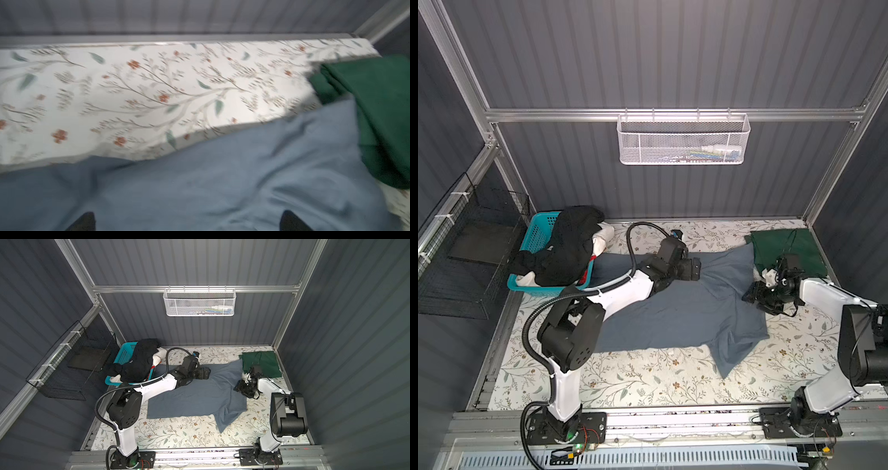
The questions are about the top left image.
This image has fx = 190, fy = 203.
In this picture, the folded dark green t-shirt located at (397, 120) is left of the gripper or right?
Right.
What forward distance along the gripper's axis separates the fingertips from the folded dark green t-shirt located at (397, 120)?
About 22.0 cm.
